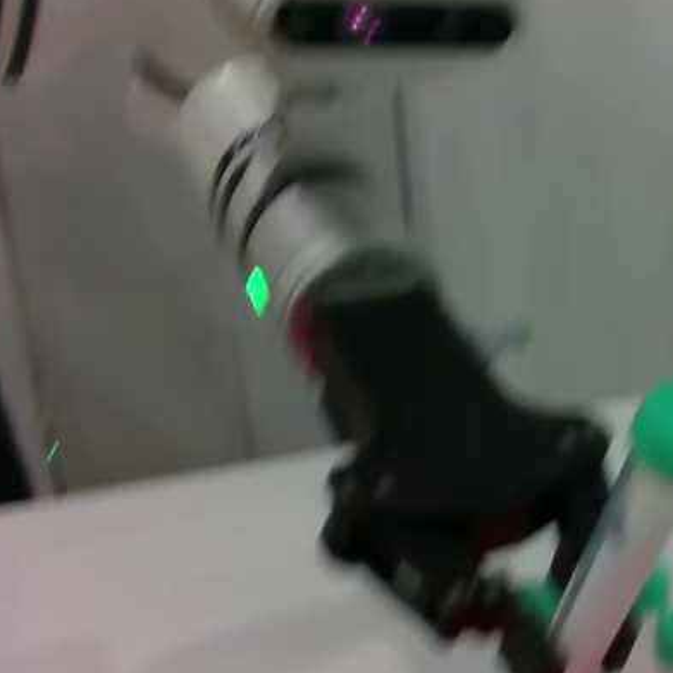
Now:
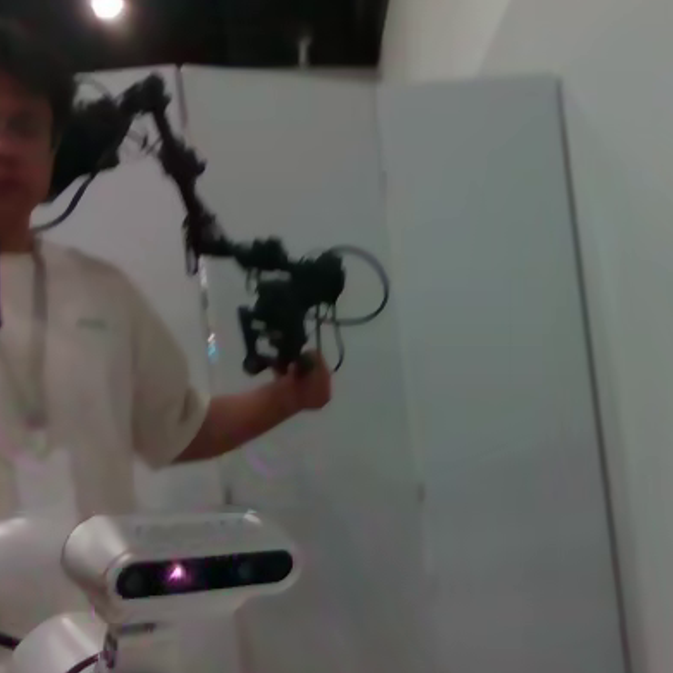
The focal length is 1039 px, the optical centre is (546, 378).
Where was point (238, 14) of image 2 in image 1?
out of view
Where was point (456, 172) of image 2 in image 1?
out of view
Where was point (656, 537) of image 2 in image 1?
[447, 186]
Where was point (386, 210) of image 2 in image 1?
out of view
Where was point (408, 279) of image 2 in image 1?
out of view
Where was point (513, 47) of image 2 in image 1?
out of view
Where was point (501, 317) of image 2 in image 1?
out of view
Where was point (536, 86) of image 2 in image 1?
out of view
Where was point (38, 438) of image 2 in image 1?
out of view
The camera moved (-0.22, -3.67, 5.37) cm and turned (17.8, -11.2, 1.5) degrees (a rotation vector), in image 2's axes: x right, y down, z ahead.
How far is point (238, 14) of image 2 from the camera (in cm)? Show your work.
In image 1: out of view, so can't triangulate
Depth ≈ 503.0 cm
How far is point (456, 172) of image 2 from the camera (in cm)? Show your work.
In image 1: out of view, so can't triangulate
Depth ≈ 210.0 cm
